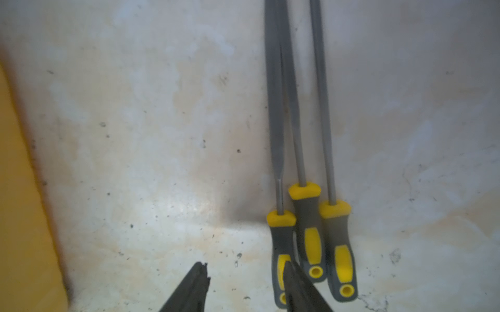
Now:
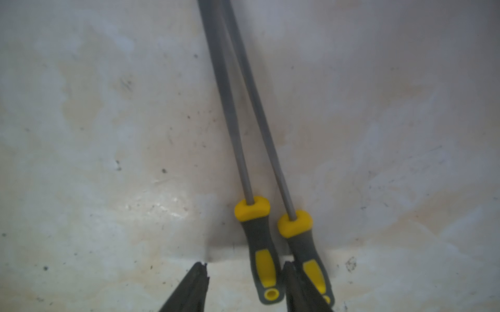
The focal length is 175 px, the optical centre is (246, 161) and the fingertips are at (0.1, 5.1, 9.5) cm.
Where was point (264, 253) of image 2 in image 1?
[313, 231]
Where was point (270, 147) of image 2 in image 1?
[326, 136]
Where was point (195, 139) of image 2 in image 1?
[268, 126]
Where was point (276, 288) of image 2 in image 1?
[320, 265]
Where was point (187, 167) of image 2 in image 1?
[258, 149]
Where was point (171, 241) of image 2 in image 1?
[233, 214]
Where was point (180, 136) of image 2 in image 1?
[257, 122]
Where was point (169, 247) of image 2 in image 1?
[231, 219]
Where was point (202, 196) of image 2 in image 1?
[266, 175]
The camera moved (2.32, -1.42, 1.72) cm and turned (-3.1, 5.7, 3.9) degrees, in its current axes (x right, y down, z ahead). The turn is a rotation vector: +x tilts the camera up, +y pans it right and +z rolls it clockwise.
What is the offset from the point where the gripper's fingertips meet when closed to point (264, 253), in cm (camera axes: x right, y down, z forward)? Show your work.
Same point in image 1: (313, 231)
Lens distortion: small
Without the rotation = (313, 231) rotated by (3.1, -5.7, -3.9) degrees = (297, 214)
Shift in y = 214 − 253 = -39 px
Pixels from centre = 214 − 161 = 53 px
Depth = (focal length × move down − pixels from centre × move ahead) ÷ shift = (175 × (-1.42) − 53 × 1.72) ÷ (-39) = (-248.5 − 91.16) ÷ (-39) = -339.66 ÷ (-39) = 8.7 cm
Right of the camera ≈ 0.9 cm
Down from the camera ≈ 4.3 cm
From the fingertips = (right, down, depth) − fingertips = (0.9, 4.3, 8.7) − (0.1, 5.1, 9.5) = (0.8, -0.8, -0.8) cm
Between the fingers? maybe
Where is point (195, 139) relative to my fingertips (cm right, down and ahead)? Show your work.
Same point in image 1: (268, 126)
Lens distortion: small
Without the rotation = (268, 126) rotated by (3.1, -5.7, -3.9) degrees = (248, 115)
Shift in x = 248 − 195 = 53 px
Pixels from centre = 248 − 246 = 2 px
Depth = (focal length × move right − pixels from centre × move ahead) ÷ shift = (175 × 2.32 − 2 × 1.72) ÷ 53 = (406 − 3.44) ÷ 53 = 402.56 ÷ 53 = 7.6 cm
Right of the camera = (x − centre x) × depth ÷ focal length = (195 − 246) × 7.6 ÷ 175 = -2.2 cm
Down from the camera = (y − centre y) × depth ÷ focal length = (139 − 161) × 7.6 ÷ 175 = -1.0 cm
From the fingertips = (right, down, depth) − fingertips = (-2.2, -1.0, 7.6) − (0.1, 5.1, 9.5) = (-2.3, -6.1, -1.9) cm
Between the fingers? no
